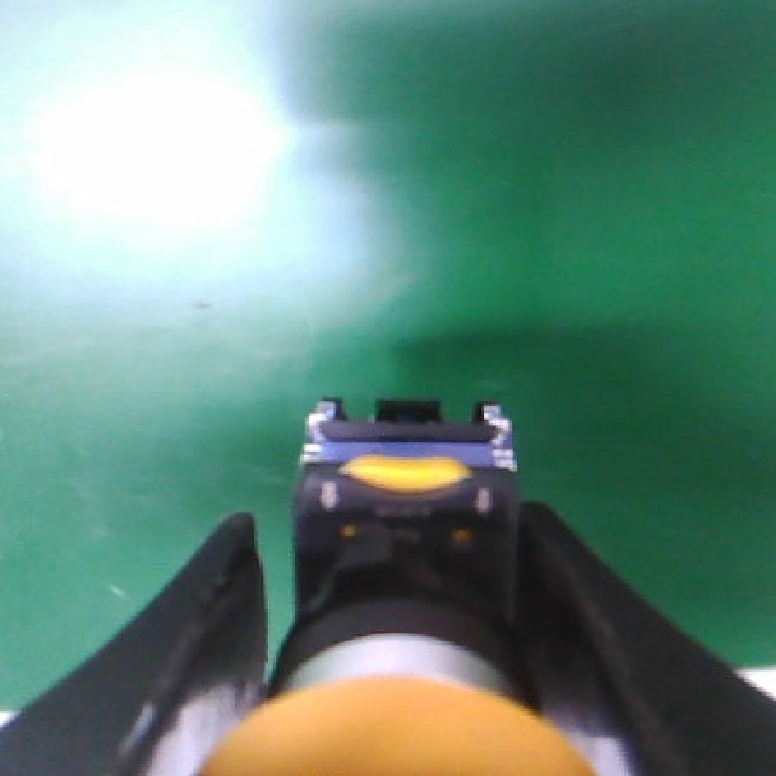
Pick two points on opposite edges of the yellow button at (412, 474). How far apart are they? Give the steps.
Physical size ≈ 1.6 cm
Opposite edges: (341, 472), (469, 476)
Size in pixels = √((469 − 341)² + (476 − 472)²) = 128 px
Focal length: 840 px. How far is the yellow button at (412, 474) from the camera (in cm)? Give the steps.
Depth = focal length × physical size ÷ size in pixels = 840 × 1.6 ÷ 128 = 10.5 cm
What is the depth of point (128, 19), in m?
0.146
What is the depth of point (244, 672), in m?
0.097
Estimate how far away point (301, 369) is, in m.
0.164
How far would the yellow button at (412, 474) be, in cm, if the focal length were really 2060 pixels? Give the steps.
Depth = focal length × physical size ÷ size in pixels = 2060 × 1.6 ÷ 128 = 25.8 cm
